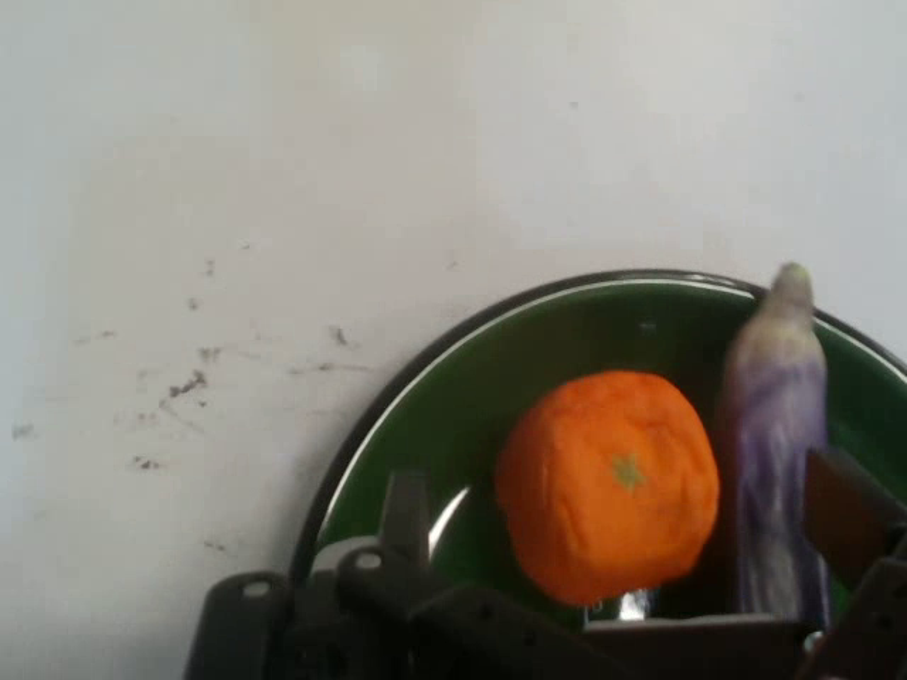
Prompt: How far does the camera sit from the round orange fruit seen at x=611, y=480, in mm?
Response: Approximately 226mm.

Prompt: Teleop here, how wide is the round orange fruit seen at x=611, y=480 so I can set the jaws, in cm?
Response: Best guess: 6.2cm.

